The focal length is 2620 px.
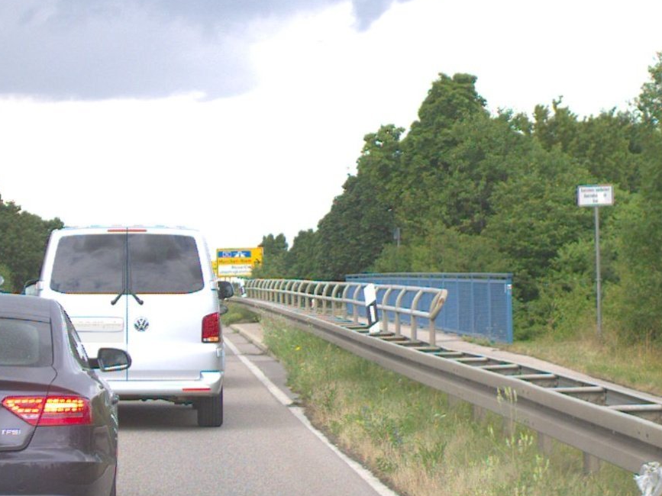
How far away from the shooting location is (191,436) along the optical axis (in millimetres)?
23871

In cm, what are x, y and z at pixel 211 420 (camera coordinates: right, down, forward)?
(-112, 161, 2445)

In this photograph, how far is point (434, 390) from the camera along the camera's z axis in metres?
26.5

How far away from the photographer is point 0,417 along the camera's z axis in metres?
12.3

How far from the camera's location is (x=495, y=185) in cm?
7855

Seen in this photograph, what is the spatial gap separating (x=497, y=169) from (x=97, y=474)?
67.4m

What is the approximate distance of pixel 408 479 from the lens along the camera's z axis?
18447 mm

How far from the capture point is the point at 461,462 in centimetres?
1755

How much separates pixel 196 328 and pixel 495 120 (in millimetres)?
55840

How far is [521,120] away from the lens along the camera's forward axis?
262ft

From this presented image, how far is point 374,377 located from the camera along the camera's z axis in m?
29.5

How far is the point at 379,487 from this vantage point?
18.3 metres

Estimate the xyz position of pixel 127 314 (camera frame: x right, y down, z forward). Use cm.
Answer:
(-190, 62, 2454)

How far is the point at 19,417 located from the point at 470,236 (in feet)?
210

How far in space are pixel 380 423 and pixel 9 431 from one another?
10.5m

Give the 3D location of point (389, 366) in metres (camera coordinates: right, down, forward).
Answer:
(0.65, 1.32, 29.43)
